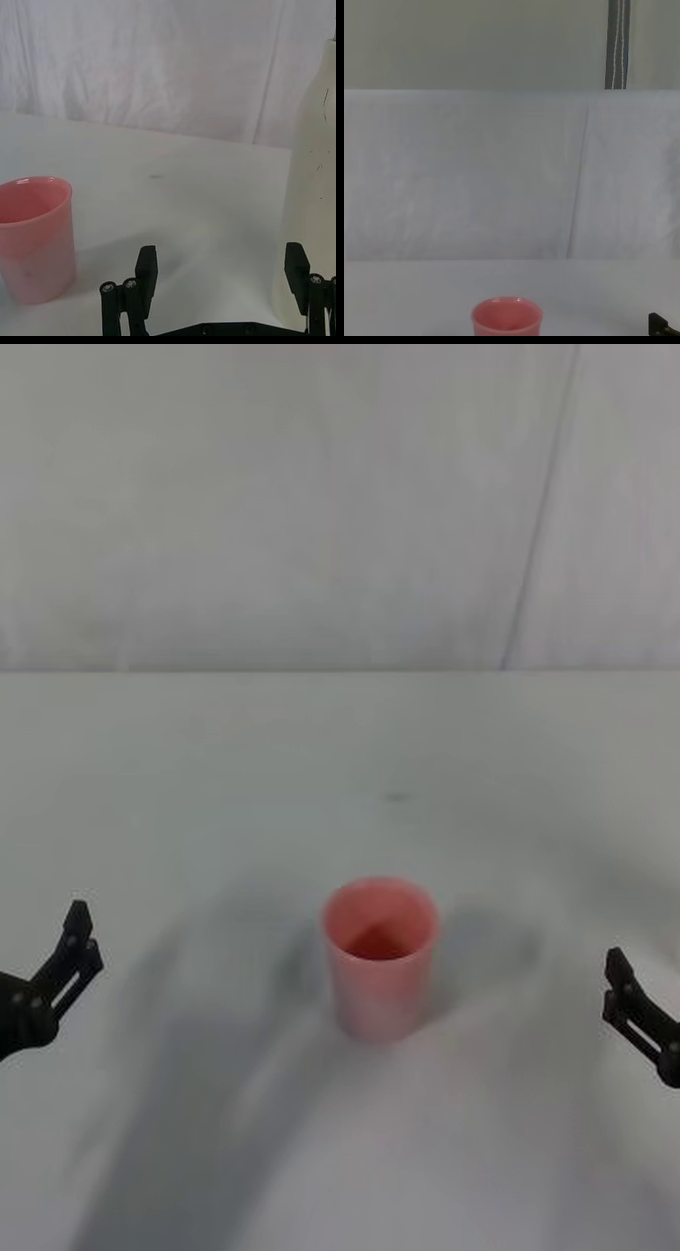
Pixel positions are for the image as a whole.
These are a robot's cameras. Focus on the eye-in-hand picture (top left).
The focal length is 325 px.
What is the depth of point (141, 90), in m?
0.658
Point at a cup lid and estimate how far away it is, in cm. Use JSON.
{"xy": [26, 237], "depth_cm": 22.3}
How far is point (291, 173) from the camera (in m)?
0.213
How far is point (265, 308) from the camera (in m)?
0.258
